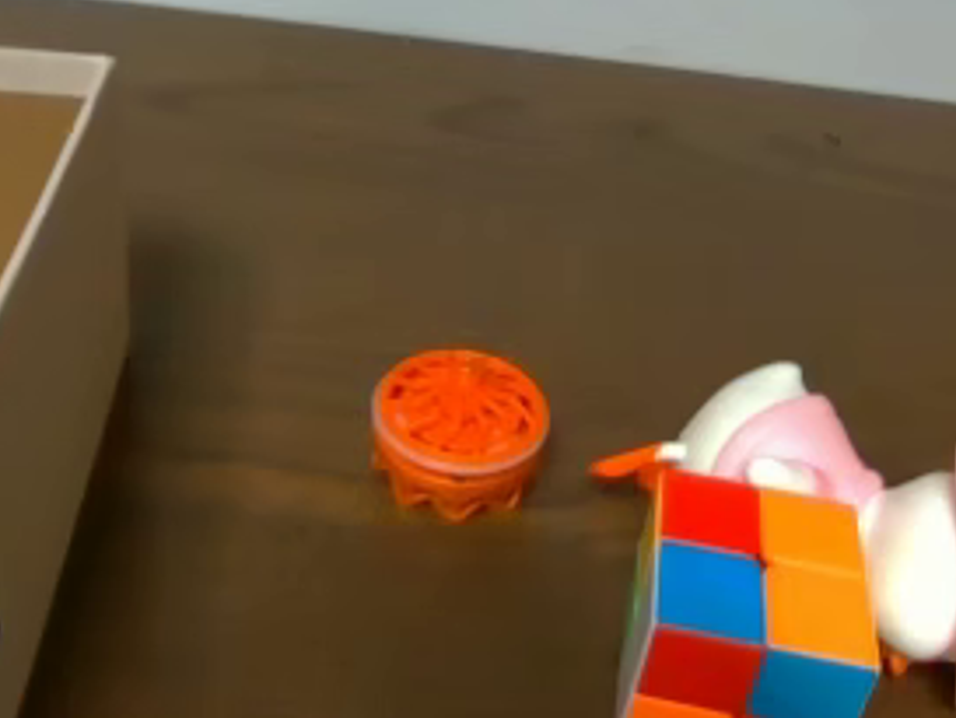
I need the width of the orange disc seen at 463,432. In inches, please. It measures about 2.0 inches.
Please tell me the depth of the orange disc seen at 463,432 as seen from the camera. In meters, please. It's roughly 0.326 meters from the lens.
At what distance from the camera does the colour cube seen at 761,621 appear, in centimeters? Looks like 24.6 centimeters.
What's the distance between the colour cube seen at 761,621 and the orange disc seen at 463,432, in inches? About 4.2 inches.
